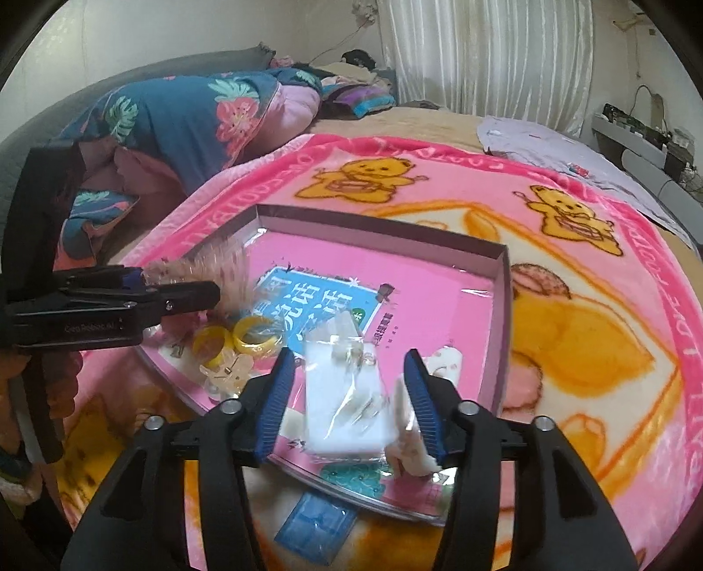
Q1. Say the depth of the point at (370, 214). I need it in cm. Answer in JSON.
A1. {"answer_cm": 34.2}

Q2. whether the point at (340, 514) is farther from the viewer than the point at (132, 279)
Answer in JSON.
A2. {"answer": false}

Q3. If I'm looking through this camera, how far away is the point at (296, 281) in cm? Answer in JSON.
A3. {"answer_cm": 25.4}

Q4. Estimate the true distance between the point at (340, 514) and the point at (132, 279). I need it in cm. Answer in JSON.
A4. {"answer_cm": 21.0}

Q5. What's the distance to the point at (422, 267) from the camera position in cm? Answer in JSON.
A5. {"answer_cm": 25.5}

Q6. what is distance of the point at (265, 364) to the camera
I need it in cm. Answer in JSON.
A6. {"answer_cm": 18.1}

